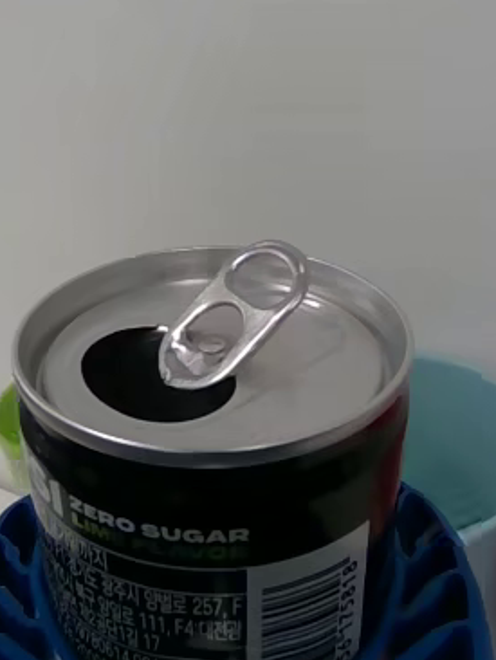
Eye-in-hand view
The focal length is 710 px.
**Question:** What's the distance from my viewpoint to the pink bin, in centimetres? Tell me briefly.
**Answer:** I can't find the pink bin in this picture.

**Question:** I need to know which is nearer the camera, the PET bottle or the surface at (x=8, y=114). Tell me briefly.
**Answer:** The camera can't see the PET bottle from here.

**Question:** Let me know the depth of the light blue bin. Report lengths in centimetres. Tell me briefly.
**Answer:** It's 37.4 cm away.

